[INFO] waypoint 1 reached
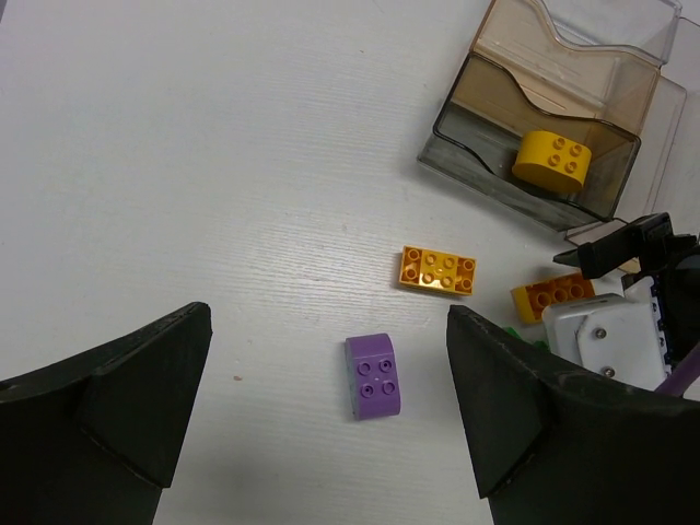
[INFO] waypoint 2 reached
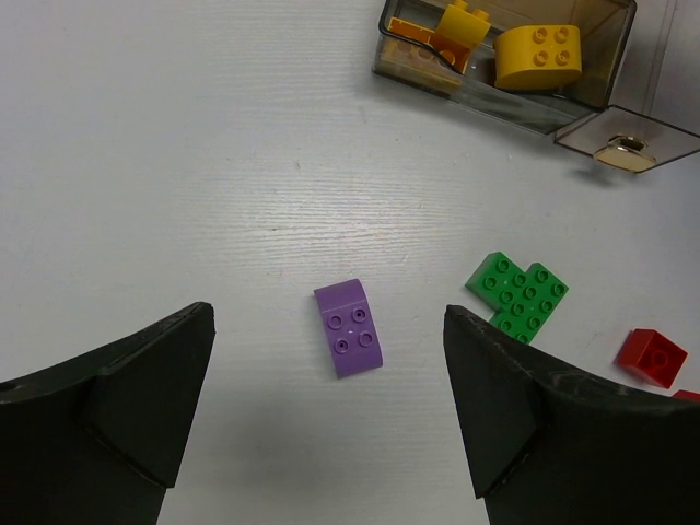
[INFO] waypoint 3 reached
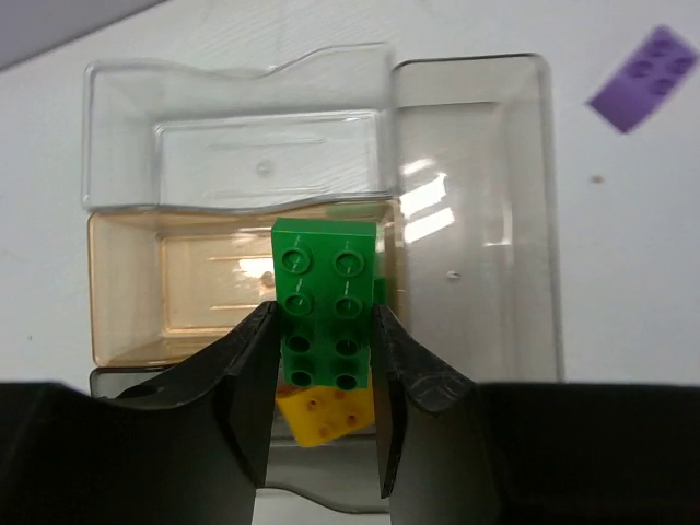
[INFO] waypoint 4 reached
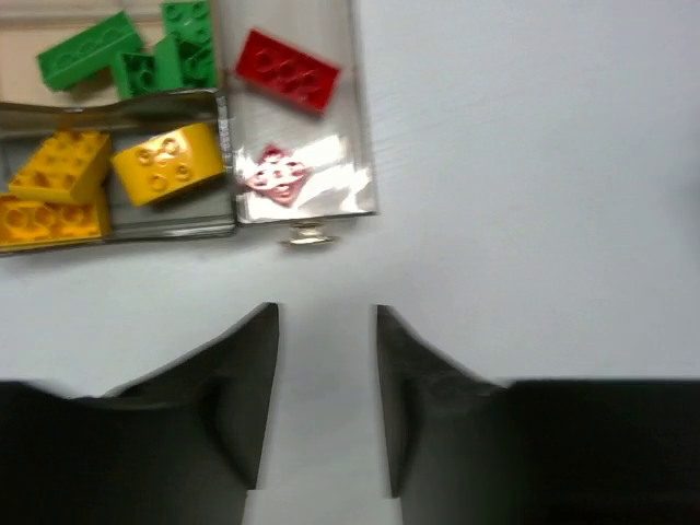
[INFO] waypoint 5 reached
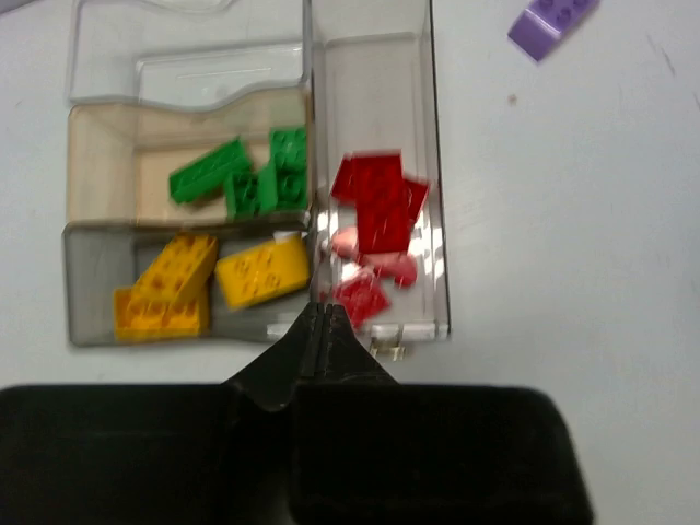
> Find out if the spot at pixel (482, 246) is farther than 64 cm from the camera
No.
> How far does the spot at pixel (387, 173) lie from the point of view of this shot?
27.4 cm.
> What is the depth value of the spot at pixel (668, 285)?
29.5 cm.
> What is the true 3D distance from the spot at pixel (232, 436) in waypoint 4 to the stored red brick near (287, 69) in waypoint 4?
25.7 cm.
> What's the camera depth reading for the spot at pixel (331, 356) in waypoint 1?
35.1 cm.
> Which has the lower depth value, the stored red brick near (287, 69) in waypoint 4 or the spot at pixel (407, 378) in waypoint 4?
The spot at pixel (407, 378) in waypoint 4.
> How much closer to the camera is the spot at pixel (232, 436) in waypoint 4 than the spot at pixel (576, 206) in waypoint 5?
22.1 cm.
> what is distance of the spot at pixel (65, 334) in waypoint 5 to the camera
33.7 cm.
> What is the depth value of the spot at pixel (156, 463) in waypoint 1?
10.9 cm.
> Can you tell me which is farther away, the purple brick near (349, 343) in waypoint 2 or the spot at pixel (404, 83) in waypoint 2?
The spot at pixel (404, 83) in waypoint 2.
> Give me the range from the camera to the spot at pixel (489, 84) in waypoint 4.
32.1 cm.
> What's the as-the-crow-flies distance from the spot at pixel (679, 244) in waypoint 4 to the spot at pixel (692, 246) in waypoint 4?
1.3 cm.
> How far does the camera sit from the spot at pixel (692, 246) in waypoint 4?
35.1 cm.
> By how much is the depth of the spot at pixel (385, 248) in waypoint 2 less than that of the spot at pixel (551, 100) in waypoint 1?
10.3 cm.
